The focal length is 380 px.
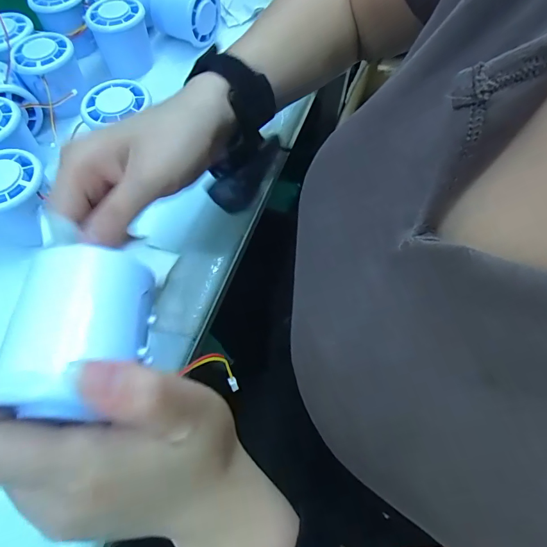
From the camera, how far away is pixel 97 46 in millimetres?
391

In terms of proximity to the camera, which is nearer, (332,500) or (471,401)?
(471,401)

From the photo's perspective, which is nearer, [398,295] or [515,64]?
[515,64]

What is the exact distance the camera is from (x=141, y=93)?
0.965 ft

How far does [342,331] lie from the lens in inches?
6.98

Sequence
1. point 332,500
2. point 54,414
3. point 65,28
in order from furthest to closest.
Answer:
point 65,28
point 332,500
point 54,414

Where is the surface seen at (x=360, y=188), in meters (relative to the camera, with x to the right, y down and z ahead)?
(0.040, -0.041, 0.185)

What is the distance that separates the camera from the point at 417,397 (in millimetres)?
148

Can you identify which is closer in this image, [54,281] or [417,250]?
[54,281]

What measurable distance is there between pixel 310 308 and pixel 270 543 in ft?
0.336

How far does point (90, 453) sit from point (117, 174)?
4.76 inches

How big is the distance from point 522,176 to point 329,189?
0.090 meters

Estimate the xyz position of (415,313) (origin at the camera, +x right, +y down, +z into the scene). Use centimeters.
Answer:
(5.1, 1.4, 14.9)

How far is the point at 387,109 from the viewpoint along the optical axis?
0.178m

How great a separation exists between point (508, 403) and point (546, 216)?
2.27 inches

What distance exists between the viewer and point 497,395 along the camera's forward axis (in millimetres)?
129

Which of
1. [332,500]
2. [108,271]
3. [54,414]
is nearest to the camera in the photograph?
[54,414]

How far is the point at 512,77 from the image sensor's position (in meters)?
0.127

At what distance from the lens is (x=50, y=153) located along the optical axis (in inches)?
13.28

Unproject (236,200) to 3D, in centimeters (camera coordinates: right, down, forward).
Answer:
(-2.6, -5.1, 25.9)

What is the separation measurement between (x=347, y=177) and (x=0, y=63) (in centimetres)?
34.1

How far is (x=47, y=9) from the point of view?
0.344 metres

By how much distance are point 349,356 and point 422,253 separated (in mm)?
55
